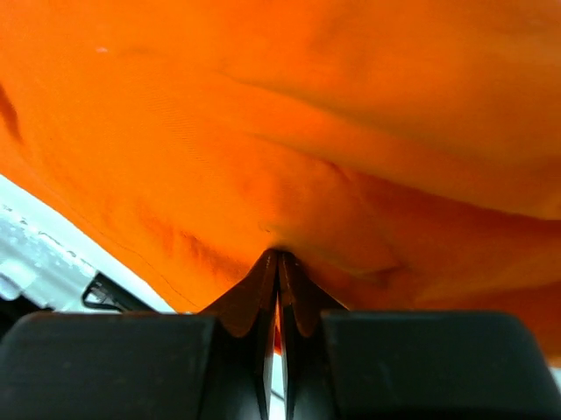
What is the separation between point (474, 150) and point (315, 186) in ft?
0.154

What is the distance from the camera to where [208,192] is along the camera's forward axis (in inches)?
5.37

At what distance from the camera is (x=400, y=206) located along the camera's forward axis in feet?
0.335

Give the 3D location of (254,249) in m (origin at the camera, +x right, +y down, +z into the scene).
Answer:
(-0.010, 0.018, 0.148)

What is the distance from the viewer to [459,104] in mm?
76

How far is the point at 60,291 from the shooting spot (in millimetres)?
506

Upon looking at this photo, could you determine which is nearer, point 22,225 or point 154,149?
point 154,149

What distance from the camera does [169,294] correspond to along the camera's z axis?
0.212m

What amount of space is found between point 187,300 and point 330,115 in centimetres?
15.1

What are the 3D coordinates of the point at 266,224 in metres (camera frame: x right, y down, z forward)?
(-0.004, 0.006, 0.133)

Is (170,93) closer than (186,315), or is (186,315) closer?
(186,315)

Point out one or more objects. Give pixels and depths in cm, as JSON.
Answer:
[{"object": "cloth", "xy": [289, 114], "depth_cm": 9.8}]

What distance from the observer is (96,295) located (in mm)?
339

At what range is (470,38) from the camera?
0.225ft

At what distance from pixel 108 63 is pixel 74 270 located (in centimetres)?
29.9

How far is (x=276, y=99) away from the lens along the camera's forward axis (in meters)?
0.098

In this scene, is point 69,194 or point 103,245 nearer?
point 69,194

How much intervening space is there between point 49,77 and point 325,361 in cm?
14.9
